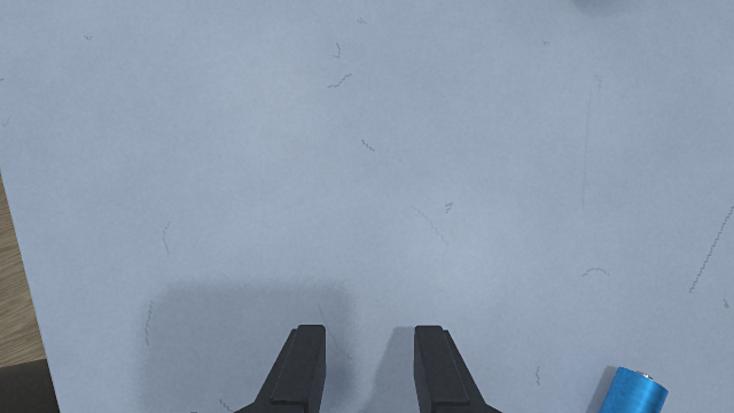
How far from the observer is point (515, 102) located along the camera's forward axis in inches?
6.38

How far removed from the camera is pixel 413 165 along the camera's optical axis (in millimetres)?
158

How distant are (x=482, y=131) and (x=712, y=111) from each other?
87 mm

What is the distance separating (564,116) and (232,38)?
133 millimetres

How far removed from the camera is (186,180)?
0.520 feet

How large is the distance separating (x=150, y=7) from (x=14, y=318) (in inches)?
46.38

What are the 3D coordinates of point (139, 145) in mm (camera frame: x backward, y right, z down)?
(-162, -87, -23)

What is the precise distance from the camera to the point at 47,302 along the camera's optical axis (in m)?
0.151

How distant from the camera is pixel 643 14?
0.168 m

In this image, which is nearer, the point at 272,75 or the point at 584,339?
the point at 584,339

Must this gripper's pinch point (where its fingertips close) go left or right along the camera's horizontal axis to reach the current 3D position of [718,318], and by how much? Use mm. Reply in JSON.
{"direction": "right", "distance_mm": 119}

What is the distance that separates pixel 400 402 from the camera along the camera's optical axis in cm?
14.2

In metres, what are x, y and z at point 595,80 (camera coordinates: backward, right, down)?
(-0.163, 0.088, -0.048)

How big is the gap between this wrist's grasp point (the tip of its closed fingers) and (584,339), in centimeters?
7.6

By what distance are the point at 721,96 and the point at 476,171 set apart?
0.098 m

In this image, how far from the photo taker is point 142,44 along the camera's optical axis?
0.170m

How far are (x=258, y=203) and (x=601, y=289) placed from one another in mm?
126

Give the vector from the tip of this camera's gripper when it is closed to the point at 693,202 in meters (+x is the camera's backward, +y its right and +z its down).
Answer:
(-0.027, 0.117, -0.045)

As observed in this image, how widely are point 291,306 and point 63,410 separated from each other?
8.4cm

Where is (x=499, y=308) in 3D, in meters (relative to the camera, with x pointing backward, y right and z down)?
(-0.147, 0.046, 0.035)

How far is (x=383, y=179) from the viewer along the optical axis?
0.515ft

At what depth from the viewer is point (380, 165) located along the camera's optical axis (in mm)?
158
